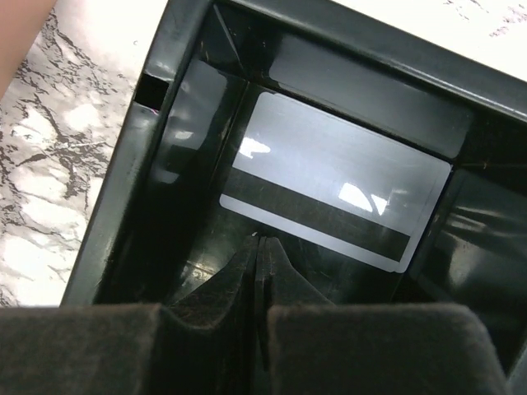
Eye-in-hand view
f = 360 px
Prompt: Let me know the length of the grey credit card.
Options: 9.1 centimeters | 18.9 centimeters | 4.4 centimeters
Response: 9.1 centimeters

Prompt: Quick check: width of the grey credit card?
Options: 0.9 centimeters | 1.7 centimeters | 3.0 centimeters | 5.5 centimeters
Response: 5.5 centimeters

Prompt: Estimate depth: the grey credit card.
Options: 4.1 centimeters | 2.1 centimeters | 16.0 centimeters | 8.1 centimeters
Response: 16.0 centimeters

